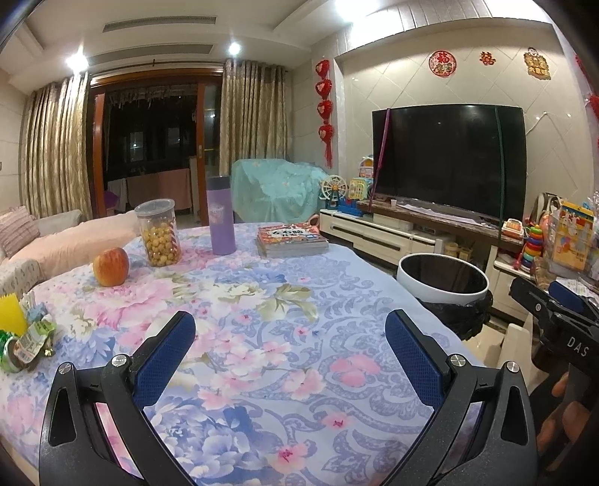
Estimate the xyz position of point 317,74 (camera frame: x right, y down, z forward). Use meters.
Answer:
(0.321, -1.893, 2.016)

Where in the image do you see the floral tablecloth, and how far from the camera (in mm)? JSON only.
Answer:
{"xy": [261, 317], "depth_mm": 313}

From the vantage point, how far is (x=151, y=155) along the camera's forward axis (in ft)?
9.490

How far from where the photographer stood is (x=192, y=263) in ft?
1.649

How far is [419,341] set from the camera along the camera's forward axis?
0.075 meters

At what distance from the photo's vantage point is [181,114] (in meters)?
2.813

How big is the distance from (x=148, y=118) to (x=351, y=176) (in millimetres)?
2987

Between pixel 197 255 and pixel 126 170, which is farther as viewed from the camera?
pixel 126 170

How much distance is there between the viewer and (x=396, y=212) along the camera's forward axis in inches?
55.62

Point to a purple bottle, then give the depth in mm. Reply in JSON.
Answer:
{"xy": [220, 215], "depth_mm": 527}

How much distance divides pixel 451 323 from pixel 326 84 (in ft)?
7.936

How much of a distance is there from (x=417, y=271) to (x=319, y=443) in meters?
0.427

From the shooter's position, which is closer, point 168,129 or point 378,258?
point 378,258

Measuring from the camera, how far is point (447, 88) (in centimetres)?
106.8

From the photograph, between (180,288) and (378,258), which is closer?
(180,288)

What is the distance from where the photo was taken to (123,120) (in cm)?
238.6

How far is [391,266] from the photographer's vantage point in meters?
1.512

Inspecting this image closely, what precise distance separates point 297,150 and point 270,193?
1.127 m

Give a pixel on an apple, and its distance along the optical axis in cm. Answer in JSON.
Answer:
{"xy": [111, 266], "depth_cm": 36.9}

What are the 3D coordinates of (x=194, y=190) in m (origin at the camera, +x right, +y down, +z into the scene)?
(-1.500, -0.893, 3.436)
